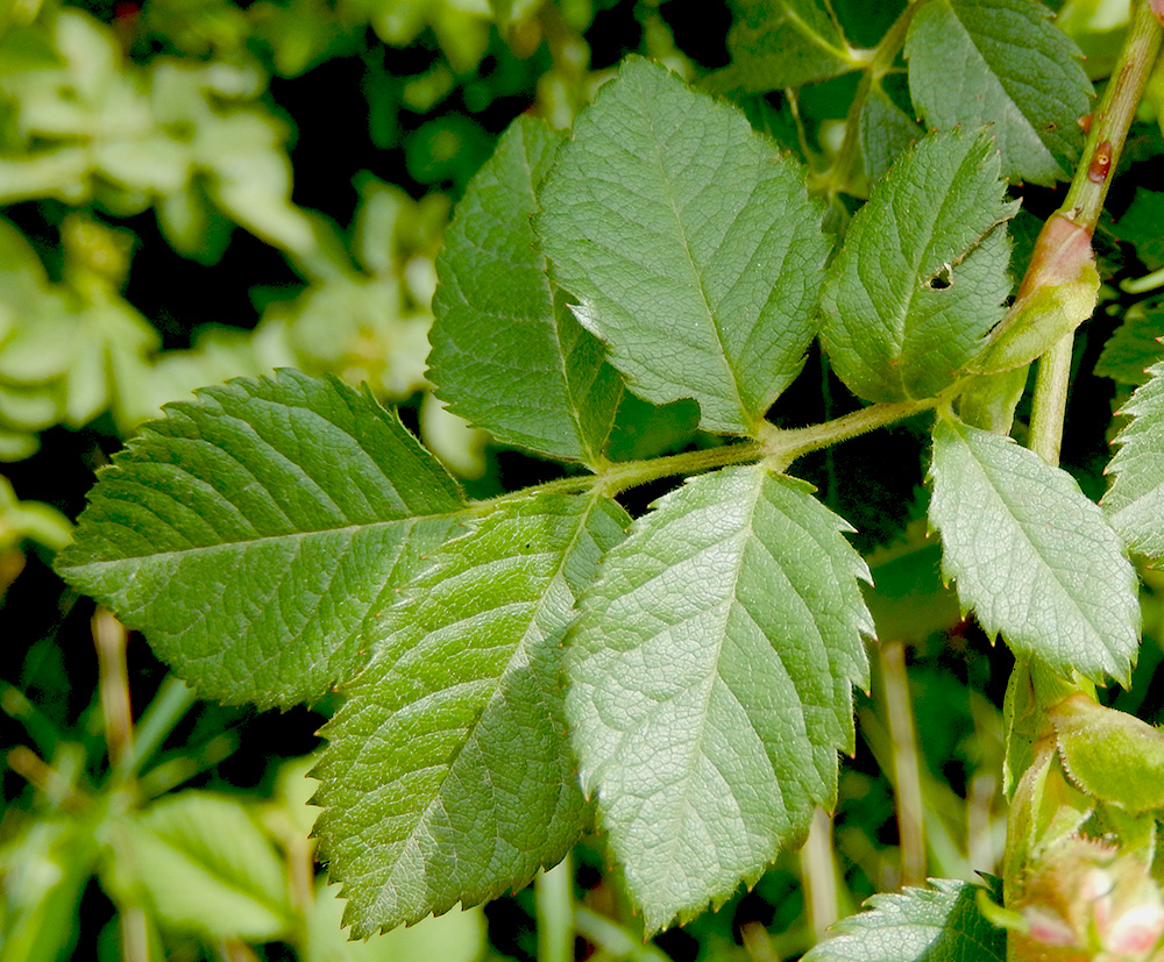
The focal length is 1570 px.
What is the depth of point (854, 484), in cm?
12.6
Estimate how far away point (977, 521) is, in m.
0.104
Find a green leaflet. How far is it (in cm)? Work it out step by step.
Pixel: (716, 682)
Edge pixels: (660, 926), (761, 465)
Apparent span = √((761 - 660)² + (926 - 465)²) = 472 px
Actual span ≈ 3.1 cm
Distance = focal length · actual span / apparent span = 1570 · 3.1 / 472 = 10.3 cm
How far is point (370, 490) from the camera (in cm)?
11.9
